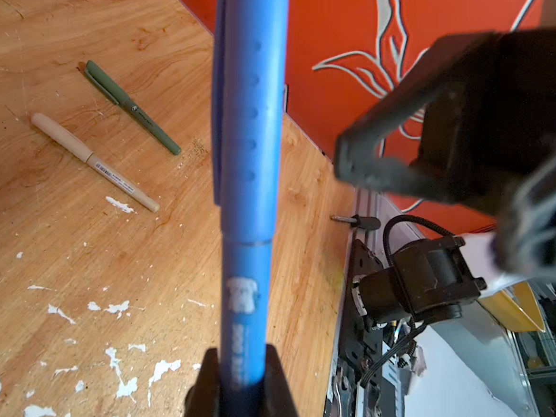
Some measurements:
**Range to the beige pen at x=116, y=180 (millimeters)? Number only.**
293

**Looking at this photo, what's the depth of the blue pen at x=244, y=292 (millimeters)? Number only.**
67

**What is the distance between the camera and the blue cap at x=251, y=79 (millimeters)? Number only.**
54

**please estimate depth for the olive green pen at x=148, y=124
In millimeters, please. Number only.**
350

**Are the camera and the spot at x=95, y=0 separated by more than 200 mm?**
yes

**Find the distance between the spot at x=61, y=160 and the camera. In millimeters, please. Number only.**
269

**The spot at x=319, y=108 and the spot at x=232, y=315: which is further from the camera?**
spot at x=319, y=108

